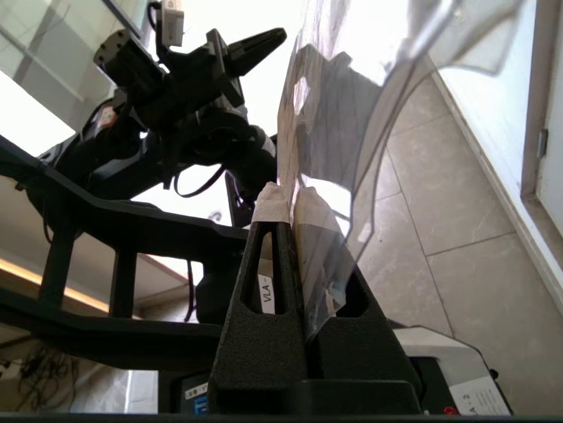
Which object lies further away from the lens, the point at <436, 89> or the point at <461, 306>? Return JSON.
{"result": "point at <436, 89>"}
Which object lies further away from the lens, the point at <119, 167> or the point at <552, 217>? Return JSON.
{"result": "point at <552, 217>"}
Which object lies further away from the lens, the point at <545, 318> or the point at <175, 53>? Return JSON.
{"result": "point at <545, 318>"}
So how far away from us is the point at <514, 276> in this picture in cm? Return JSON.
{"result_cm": 123.6}
